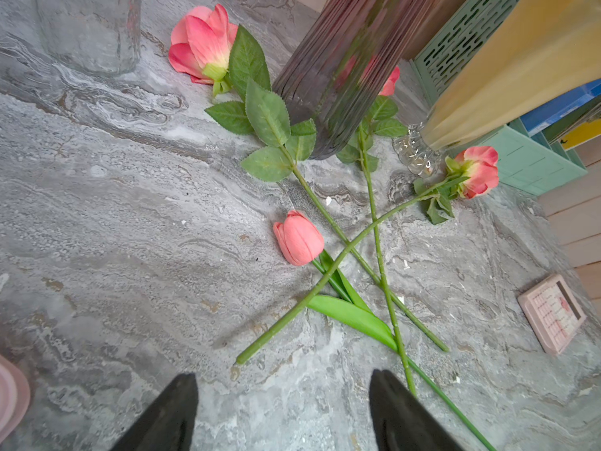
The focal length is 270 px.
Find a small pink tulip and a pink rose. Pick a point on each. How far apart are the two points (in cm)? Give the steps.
Small pink tulip: pixel (299, 238), depth ≈ 21.9 cm
Pink rose: pixel (203, 34), depth ≈ 24.8 cm
Gap in the image plane ≈ 19.7 cm
Depth gap = 24.8 - 21.9 = 2.9 cm
Distance = √(gap in the image plane² + depth gap²) = √(19.7² + 2.9²) = 19.9 cm
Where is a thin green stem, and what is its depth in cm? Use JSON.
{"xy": [270, 333], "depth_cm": 18.5}
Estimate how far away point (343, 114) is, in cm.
26.1
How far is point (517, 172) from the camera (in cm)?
51.3
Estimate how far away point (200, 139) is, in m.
0.25
